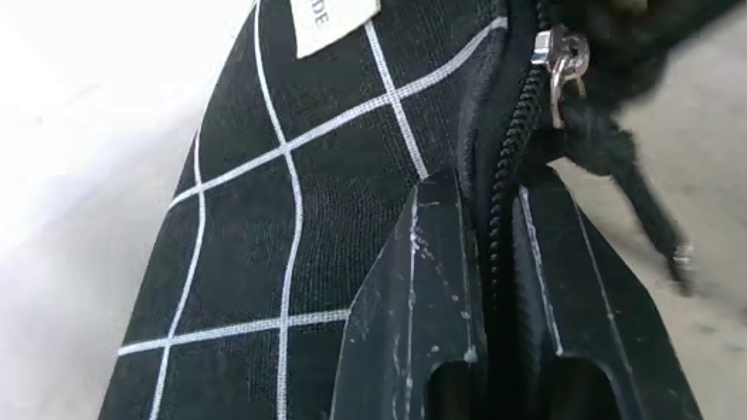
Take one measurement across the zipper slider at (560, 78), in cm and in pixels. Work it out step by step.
Actual size ~ 1.7 cm
Edges: (560, 26), (560, 128)
Size in pixels = 128 - 26 = 102 px
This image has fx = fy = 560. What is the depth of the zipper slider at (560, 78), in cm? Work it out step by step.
Depth = focal length * actual size / size in pixels = 560 * 1.7 / 102 = 9.3 cm
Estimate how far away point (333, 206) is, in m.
0.12
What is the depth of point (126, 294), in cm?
15.2
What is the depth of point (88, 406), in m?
0.13
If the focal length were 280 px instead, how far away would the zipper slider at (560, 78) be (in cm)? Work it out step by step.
Depth = focal length * actual size / size in pixels = 280 * 1.7 / 102 = 4.7 cm
